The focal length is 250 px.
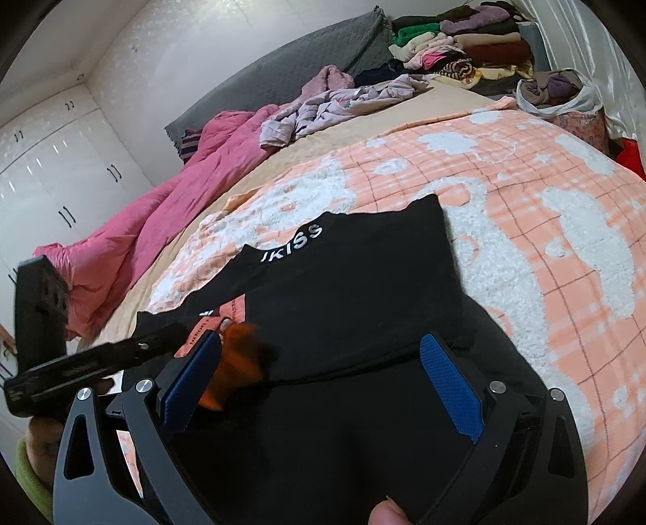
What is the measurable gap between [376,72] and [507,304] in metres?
1.822

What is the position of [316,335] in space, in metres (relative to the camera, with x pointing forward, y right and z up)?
(0.205, -0.004, -0.060)

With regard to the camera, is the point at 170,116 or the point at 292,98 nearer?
the point at 292,98

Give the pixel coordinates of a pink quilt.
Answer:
(170, 194)

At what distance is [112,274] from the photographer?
683 millimetres

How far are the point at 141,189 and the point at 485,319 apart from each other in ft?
10.293

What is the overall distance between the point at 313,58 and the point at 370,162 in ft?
5.513

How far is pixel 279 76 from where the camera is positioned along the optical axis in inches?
59.05

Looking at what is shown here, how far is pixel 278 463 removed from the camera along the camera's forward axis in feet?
0.459

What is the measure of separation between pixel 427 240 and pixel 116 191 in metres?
2.897

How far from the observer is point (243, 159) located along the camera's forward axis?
0.881 m

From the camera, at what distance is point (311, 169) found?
0.545 meters

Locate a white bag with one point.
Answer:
(565,93)

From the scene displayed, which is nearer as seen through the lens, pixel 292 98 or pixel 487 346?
pixel 487 346

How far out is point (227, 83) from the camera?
157.3cm

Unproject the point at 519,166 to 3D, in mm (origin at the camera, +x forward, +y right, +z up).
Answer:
(240, 273, 136)

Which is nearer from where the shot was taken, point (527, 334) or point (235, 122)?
point (527, 334)

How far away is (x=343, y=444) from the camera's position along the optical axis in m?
0.135

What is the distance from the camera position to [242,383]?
0.190 m
